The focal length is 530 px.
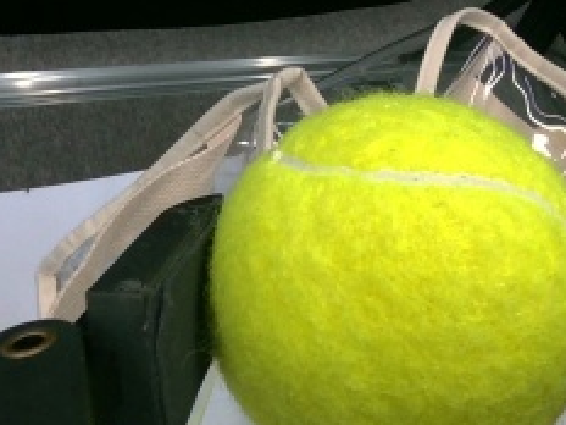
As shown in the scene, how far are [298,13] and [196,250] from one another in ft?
4.37

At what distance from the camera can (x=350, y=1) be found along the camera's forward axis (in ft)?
4.33

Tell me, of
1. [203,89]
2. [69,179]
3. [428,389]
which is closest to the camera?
[428,389]

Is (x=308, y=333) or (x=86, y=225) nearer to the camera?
(x=308, y=333)

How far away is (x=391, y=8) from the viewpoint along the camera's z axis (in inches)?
55.19

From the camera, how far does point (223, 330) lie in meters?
0.08

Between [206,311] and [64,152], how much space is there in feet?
3.87

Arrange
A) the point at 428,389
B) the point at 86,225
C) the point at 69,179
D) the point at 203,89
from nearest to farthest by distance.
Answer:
the point at 428,389
the point at 86,225
the point at 69,179
the point at 203,89

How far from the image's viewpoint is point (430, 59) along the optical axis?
25.3cm

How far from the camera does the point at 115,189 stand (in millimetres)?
373

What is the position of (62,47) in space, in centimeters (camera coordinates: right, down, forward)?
(-50.0, -37.9, 127.4)

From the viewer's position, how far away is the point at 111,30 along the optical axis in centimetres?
123.0

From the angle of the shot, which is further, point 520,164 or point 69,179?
point 69,179

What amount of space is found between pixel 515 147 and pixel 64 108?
1.27 m

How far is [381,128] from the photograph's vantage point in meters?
0.08

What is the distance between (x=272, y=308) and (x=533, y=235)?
0.123 feet

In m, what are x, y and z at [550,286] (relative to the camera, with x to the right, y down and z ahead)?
(0.037, 0.010, 0.069)

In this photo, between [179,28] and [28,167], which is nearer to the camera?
[28,167]

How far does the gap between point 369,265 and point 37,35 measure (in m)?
1.40

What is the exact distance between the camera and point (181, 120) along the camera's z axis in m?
1.24

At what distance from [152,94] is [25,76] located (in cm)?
26.7

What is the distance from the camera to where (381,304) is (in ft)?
0.22

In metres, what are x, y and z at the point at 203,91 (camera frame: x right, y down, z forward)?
(-0.181, -0.284, 1.270)
